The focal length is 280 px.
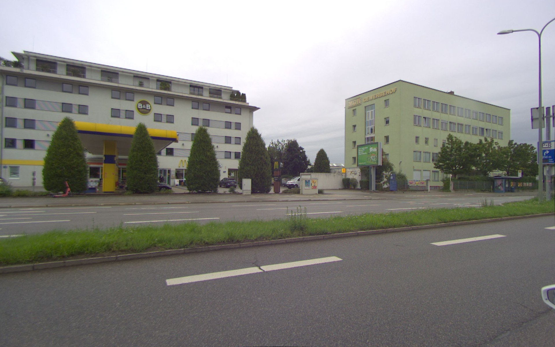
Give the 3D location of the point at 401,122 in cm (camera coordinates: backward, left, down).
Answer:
(-5163, -2209, -925)

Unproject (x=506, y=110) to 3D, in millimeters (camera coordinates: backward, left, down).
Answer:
(-70903, -56602, -15494)

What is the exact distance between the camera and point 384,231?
25.4 ft

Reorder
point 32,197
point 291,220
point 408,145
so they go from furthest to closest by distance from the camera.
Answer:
point 408,145 → point 32,197 → point 291,220

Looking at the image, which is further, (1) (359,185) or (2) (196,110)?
(2) (196,110)

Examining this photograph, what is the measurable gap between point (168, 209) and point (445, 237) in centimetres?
1107

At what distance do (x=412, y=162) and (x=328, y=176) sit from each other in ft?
67.6

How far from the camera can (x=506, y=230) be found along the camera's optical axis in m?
8.37

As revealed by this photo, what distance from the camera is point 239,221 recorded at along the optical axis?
24.3 feet

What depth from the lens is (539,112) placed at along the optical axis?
19.5 meters

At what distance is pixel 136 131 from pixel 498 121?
80.7 m

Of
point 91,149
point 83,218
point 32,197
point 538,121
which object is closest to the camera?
point 83,218

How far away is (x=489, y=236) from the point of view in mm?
7502

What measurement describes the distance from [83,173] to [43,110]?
2825cm

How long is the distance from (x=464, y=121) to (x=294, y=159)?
39.8m

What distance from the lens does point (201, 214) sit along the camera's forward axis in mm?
10765

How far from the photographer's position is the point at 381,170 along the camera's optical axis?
38.0m

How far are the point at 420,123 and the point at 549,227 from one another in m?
50.0

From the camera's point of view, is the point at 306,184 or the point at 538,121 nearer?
the point at 538,121

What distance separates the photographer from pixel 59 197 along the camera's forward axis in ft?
56.3

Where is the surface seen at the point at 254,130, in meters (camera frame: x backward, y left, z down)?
(-27.84, 2.47, -4.21)

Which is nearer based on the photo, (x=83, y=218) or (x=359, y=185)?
(x=83, y=218)

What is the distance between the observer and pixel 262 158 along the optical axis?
89.6ft
